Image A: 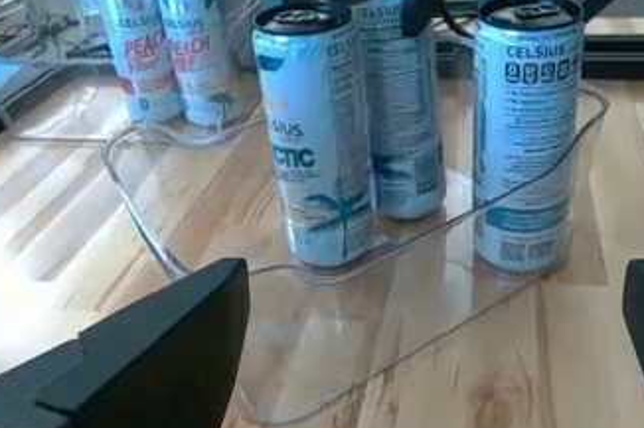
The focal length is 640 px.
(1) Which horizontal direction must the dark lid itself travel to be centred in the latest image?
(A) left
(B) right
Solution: (A) left
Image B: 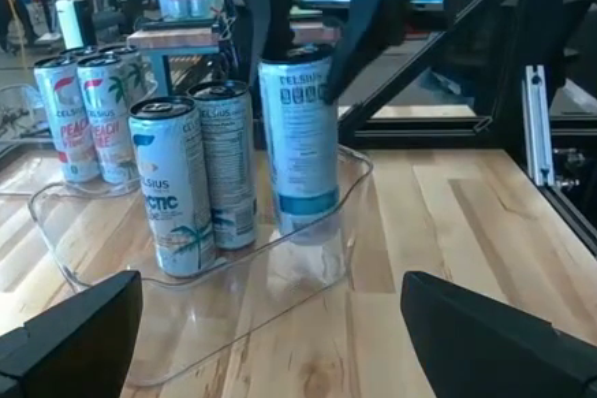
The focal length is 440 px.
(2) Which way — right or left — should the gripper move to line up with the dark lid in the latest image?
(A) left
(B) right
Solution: (A) left
